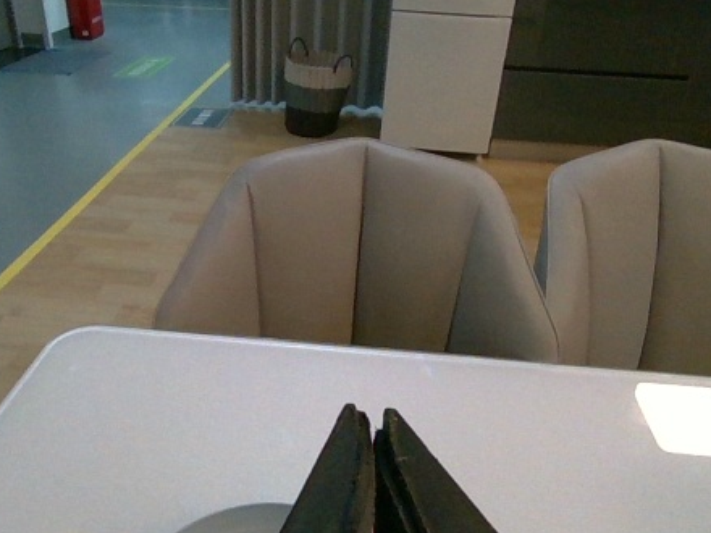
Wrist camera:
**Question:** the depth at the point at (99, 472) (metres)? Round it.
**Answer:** About 0.54 metres

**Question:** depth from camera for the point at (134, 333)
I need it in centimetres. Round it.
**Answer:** About 74 centimetres

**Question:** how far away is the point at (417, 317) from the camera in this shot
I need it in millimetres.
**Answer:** About 834 millimetres

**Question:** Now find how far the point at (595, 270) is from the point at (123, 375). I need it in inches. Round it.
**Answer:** About 24 inches

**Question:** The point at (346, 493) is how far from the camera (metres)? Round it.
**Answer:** About 0.08 metres

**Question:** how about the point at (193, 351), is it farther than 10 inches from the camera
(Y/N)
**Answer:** Y

